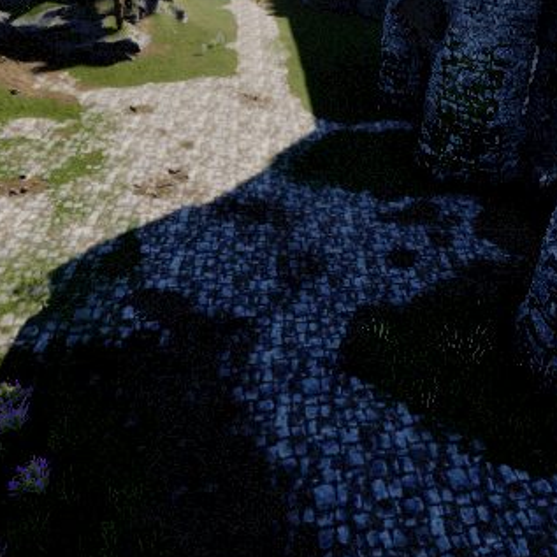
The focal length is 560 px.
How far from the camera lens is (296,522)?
38.1 ft

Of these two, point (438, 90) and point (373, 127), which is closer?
point (438, 90)

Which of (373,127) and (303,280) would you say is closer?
(303,280)

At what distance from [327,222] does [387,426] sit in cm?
845

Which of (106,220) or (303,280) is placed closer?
(303,280)

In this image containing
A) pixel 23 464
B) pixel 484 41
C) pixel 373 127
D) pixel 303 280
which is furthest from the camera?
pixel 373 127

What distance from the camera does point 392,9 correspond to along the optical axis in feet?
84.4

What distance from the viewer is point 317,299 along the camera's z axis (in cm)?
1658

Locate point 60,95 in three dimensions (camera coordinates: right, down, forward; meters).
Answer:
(-10.04, -8.81, 27.84)

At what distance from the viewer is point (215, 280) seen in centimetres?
1704

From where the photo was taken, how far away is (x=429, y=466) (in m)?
12.2

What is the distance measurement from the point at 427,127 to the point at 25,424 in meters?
17.4

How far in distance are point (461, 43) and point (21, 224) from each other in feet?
53.0

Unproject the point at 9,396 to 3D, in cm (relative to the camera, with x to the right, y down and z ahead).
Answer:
(-558, 234, 1408)

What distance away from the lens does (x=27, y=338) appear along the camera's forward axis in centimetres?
1543

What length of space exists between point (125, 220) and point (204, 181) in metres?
3.42

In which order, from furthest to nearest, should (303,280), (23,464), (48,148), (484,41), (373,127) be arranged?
(373,127) → (48,148) → (484,41) → (303,280) → (23,464)

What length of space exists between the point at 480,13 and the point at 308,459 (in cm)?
1590

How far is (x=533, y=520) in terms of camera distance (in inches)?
443

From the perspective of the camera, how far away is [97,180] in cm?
2149

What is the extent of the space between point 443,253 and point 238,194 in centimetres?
771

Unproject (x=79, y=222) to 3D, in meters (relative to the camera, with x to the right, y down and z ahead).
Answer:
(-6.08, -1.96, 19.29)

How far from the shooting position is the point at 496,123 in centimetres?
2016
